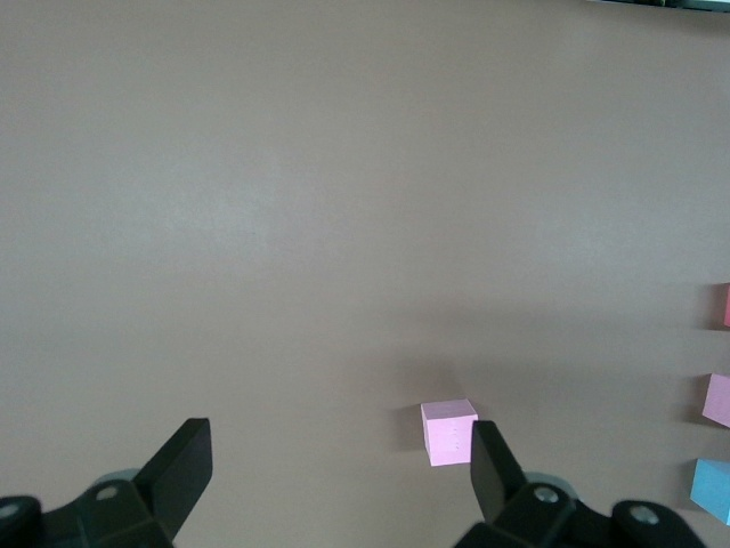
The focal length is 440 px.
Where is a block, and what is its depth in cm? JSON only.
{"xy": [447, 419], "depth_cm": 53.7}
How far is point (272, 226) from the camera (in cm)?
57.9
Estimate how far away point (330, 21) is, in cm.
57.1
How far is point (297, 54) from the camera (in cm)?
57.2
